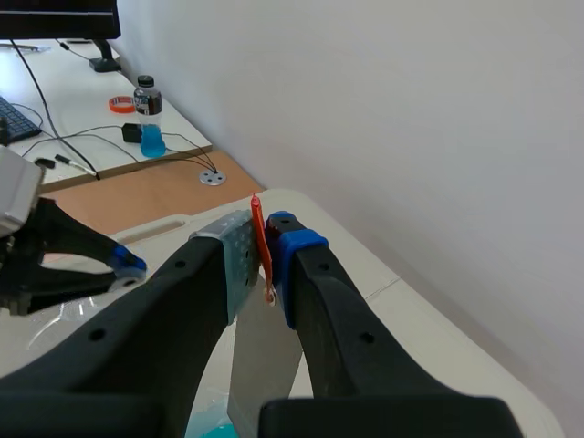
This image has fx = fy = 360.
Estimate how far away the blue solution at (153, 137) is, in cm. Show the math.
Real span ≈ 9.0 cm
Edge pixels: (153, 125), (153, 157)
Apparent span = 157 - 125 = 32 px
Distance = focal length × real span / apparent span = 360 × 9.0 / 32 = 101.2 cm
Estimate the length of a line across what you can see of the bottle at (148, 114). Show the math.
Real span ≈ 22.6 cm
Edge pixels: (146, 76), (152, 157)
Apparent span = √((152 - 146)² + (157 - 76)²) = 81 px
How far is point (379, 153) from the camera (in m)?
0.670
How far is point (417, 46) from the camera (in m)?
0.546
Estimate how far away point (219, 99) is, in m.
1.048
